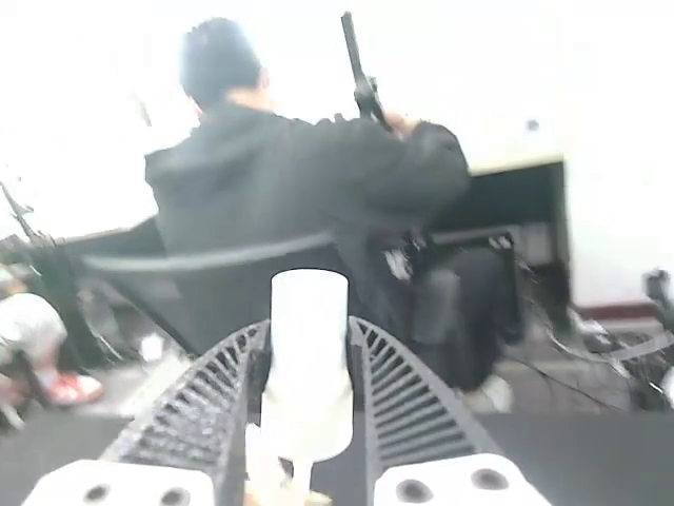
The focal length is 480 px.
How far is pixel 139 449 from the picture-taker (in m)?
0.08

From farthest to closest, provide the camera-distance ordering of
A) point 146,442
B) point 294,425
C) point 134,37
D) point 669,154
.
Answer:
point 134,37, point 669,154, point 294,425, point 146,442

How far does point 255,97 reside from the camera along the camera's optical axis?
82.2 cm

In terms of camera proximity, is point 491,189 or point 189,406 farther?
point 491,189

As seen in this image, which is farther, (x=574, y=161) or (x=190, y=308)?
(x=574, y=161)

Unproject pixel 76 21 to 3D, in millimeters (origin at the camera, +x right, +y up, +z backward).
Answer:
(-1074, 967, -2047)

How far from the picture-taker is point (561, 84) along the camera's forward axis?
1476 millimetres

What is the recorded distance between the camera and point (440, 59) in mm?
1627

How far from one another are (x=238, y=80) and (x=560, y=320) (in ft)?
4.39

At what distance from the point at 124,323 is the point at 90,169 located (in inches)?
30.43

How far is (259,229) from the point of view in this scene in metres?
0.69

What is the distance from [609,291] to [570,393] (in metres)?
0.51

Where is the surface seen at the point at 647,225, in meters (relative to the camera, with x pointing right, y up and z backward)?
(1.004, 0.076, -1.519)

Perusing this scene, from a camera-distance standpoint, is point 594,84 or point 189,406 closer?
point 189,406

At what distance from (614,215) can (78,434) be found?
5.185 ft

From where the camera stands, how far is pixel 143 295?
73.1cm

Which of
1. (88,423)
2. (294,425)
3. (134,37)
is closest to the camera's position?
(294,425)

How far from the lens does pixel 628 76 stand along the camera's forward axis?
1382 mm

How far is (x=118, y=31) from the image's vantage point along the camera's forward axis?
6.626 feet

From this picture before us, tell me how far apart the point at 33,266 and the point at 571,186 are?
6.796ft

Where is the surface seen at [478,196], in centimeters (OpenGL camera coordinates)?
(48.6, 17.0, -155.9)

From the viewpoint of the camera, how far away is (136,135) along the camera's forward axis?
2211 mm

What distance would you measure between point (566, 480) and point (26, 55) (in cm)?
258.8
